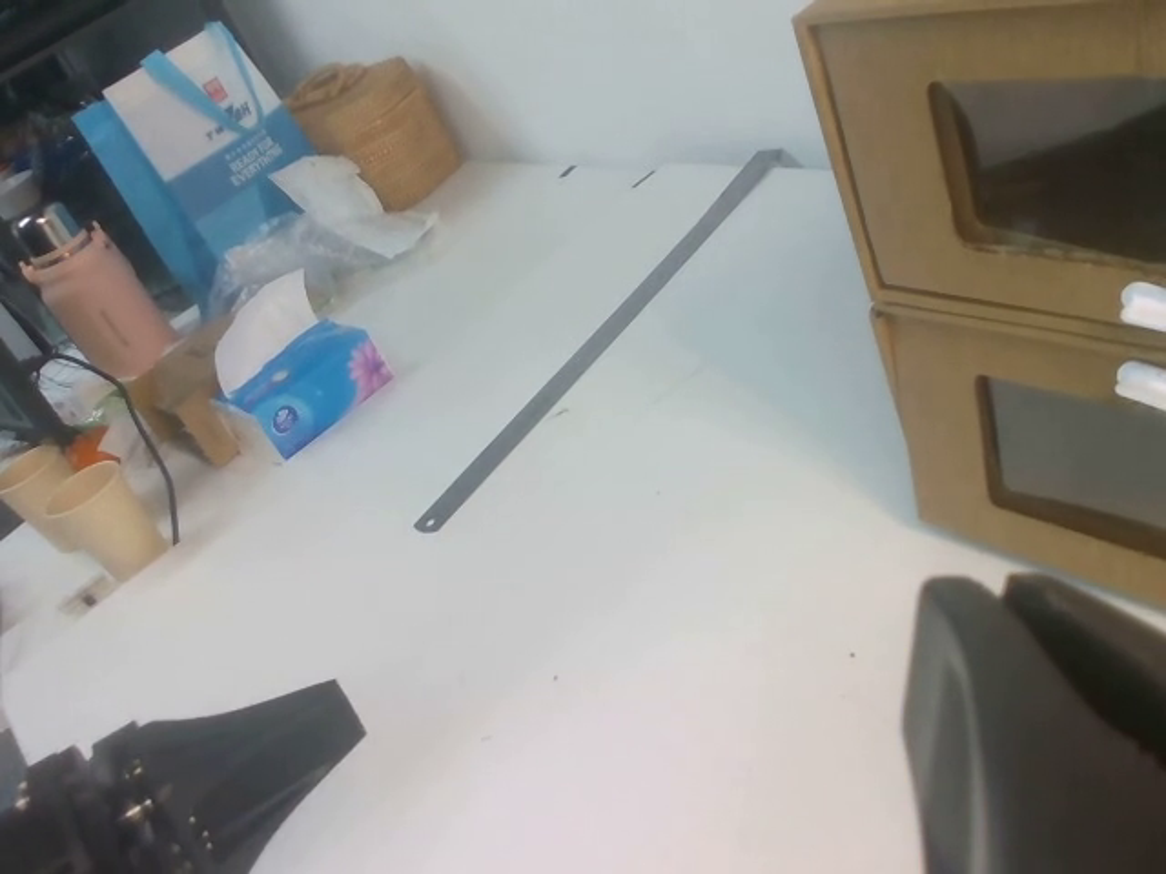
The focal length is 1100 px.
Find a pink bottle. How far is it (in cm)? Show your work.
Pixel: (95, 292)
Edge pixels: (56, 315), (128, 262)
Size in the image = sqrt((128 - 56)^2 + (315 - 262)^2) = 89 px
Physical size ≈ 10.3 cm
Depth = focal length * physical size / size in the image = 1100 * 10.3 / 89 = 127.3 cm
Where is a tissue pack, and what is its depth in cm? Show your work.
Pixel: (330, 368)
Edge pixels: (258, 425), (368, 339)
Size in the image = sqrt((368 - 258)^2 + (425 - 339)^2) = 140 px
Physical size ≈ 12.9 cm
Depth = focal length * physical size / size in the image = 1100 * 12.9 / 140 = 101.4 cm
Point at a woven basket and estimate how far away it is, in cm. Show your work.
Pixel: (374, 117)
Edge pixels: (334, 64), (423, 198)
Size in the image = sqrt((423 - 334)^2 + (198 - 64)^2) = 161 px
Physical size ≈ 22.5 cm
Depth = focal length * physical size / size in the image = 1100 * 22.5 / 161 = 153.7 cm
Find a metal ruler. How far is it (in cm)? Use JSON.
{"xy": [762, 162], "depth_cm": 108.3}
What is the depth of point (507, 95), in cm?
134.6
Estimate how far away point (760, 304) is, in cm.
88.1
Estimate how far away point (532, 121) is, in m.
1.341
